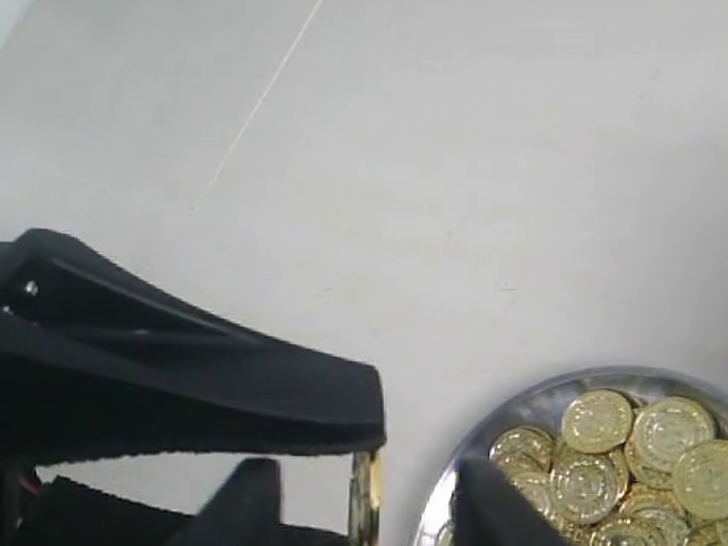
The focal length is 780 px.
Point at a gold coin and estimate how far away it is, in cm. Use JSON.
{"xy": [716, 478], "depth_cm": 32.2}
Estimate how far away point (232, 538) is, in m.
0.091
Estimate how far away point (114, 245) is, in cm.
89.7
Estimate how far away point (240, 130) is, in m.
0.813
